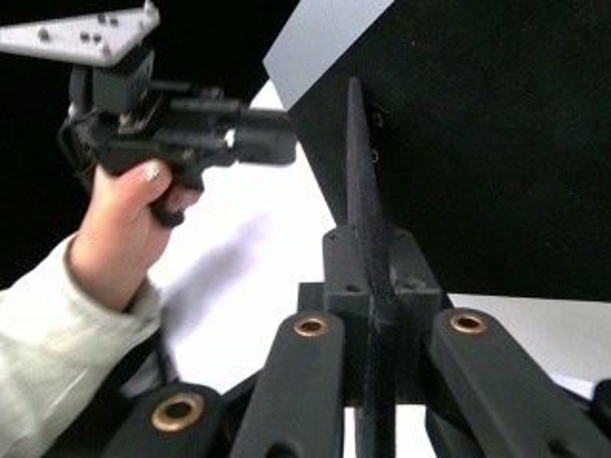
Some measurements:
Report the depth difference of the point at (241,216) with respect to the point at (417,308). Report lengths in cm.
~33.9 cm

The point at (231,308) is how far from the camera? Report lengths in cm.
~34.5 cm

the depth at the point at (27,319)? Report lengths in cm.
~34.4 cm

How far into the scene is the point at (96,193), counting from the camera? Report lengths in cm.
~31.1 cm

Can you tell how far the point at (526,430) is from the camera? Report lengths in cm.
~4.7 cm

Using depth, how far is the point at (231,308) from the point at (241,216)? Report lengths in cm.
~10.5 cm

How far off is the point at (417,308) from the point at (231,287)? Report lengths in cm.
~29.8 cm

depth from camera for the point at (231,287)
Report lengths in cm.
~36.1 cm

